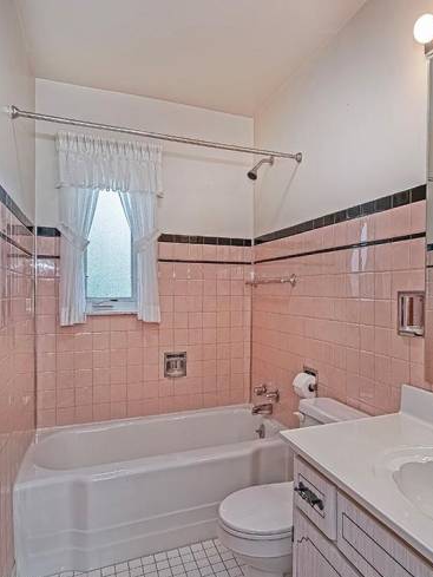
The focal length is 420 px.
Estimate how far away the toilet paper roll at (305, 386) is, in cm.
216.0
